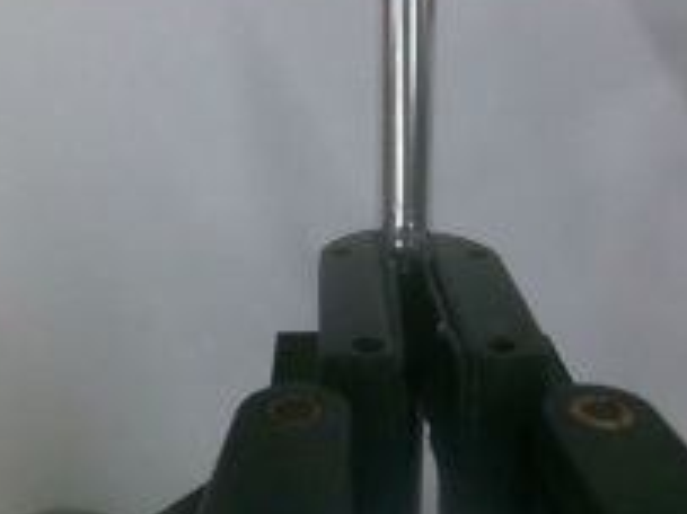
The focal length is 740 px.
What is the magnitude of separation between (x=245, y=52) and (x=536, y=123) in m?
0.071

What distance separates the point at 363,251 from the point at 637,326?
99 mm

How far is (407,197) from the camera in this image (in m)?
0.088

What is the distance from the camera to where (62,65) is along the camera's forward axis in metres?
0.174

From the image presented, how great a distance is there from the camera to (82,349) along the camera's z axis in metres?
0.164

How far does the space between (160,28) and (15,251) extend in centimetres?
6.3

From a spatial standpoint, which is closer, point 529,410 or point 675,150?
point 529,410

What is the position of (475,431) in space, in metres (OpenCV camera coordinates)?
(0.013, 0.017, 0.072)

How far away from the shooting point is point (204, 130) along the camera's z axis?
0.171 metres

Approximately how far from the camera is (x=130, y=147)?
0.171 metres

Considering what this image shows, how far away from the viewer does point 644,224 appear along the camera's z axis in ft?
0.554

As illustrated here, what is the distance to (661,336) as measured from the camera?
165mm

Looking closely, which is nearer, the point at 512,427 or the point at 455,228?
the point at 512,427

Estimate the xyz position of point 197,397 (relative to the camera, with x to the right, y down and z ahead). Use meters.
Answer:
(-0.032, 0.031, 0.163)

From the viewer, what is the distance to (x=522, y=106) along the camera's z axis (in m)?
0.173

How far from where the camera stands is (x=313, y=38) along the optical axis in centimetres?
17.5

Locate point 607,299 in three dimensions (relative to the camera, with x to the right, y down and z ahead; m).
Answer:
(0.059, 0.010, 0.166)

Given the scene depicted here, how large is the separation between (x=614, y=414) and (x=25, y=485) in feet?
0.448

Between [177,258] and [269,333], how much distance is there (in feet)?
0.088

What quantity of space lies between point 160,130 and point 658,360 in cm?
12.5
